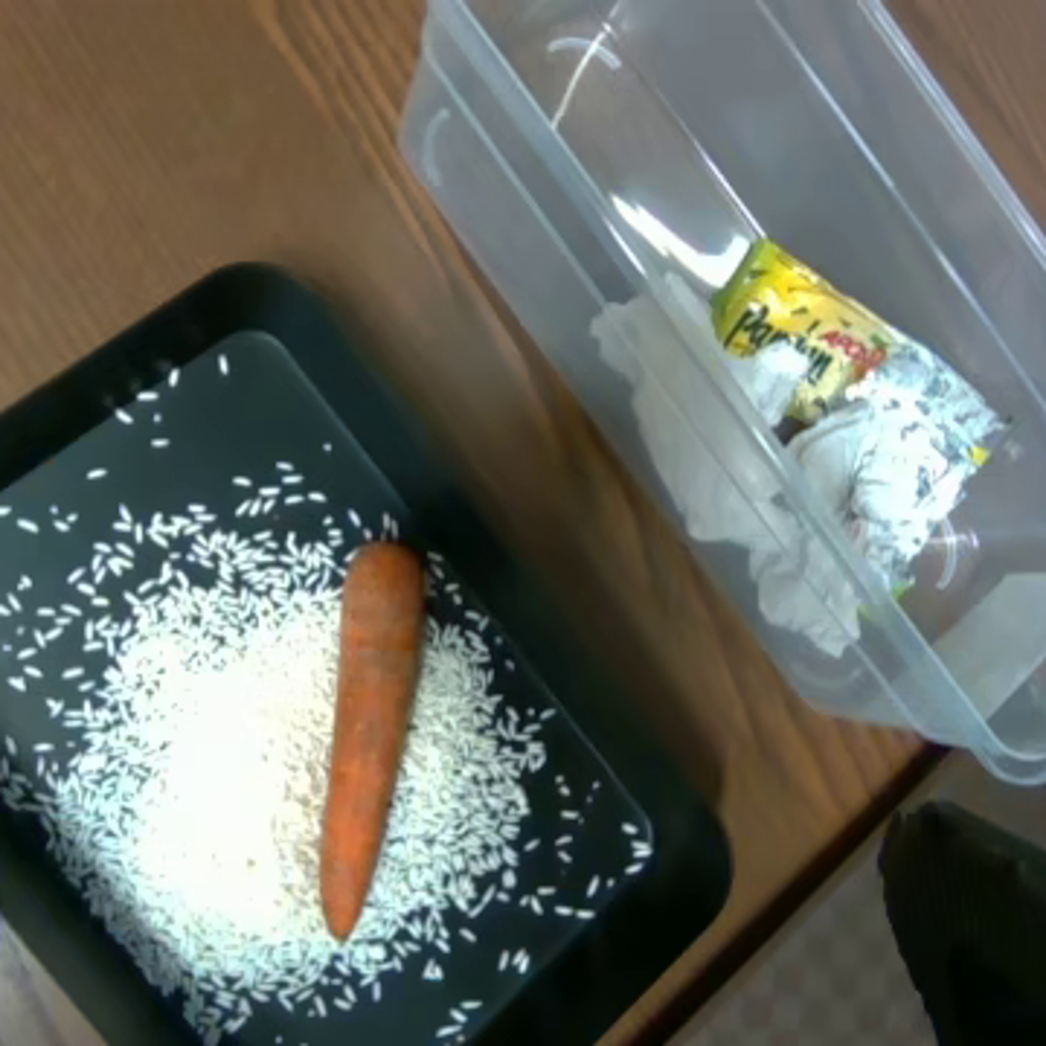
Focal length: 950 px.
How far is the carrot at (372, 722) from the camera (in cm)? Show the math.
Actual size ~ 12.6 cm
Endpoints: (355, 923), (388, 544)
Size in pixels = sqrt((388 - 355)**2 + (923 - 544)**2) = 380 px
Distance from the camera = focal length * actual size / size in pixels = 950 * 12.6 / 380 = 31.5 cm
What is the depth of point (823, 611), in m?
0.308
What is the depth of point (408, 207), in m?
0.360
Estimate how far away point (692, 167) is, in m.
0.387
